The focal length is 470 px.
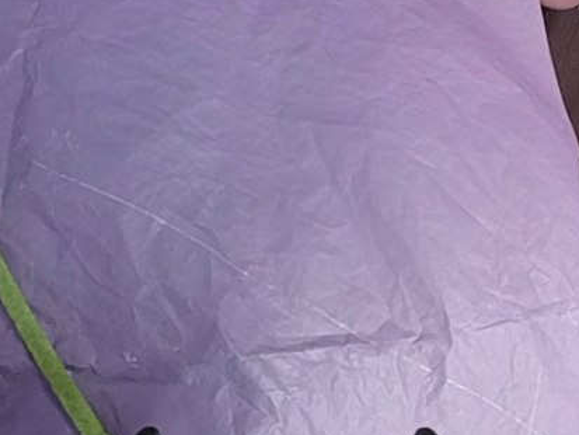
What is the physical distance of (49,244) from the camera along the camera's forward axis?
14.2cm

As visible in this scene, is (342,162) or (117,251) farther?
(342,162)

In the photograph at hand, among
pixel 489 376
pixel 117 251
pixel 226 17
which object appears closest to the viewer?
pixel 117 251

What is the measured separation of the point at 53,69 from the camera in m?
0.16

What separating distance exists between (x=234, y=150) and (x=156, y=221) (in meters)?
0.04

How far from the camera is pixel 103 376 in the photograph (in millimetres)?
134

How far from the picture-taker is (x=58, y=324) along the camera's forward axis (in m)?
0.14

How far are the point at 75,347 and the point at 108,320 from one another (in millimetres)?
14

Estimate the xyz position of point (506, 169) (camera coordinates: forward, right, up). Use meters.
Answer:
(0.198, 0.098, 0.022)

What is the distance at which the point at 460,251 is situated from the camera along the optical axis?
180 millimetres

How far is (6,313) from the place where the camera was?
0.13 meters

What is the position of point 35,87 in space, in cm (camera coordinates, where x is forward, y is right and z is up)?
(15.6, -9.6, 4.9)

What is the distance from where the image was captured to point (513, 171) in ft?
0.65

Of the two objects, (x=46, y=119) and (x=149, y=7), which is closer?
(x=46, y=119)

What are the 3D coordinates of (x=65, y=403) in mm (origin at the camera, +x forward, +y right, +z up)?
(126, -69, -57)

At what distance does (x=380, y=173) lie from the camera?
0.18m

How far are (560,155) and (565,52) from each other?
116mm

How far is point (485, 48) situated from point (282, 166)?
13.5 cm

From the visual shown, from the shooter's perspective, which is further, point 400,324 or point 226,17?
point 226,17

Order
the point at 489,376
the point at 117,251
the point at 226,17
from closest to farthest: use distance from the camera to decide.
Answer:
the point at 117,251
the point at 489,376
the point at 226,17

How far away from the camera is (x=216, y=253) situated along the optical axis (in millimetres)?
157

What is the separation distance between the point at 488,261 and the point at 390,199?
49 millimetres

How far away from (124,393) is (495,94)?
206 mm
